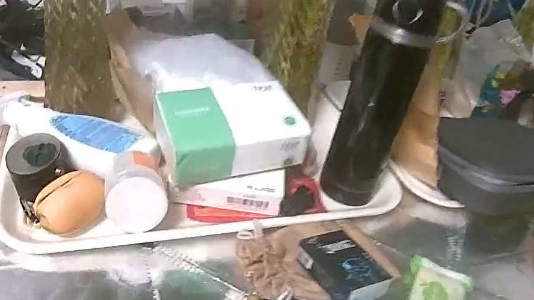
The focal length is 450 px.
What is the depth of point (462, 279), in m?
0.411
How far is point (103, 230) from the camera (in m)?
0.363
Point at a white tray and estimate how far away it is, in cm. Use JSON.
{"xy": [11, 228], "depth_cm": 33.8}
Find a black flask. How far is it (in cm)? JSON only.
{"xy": [402, 35], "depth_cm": 36.4}
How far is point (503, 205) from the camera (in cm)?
47.1
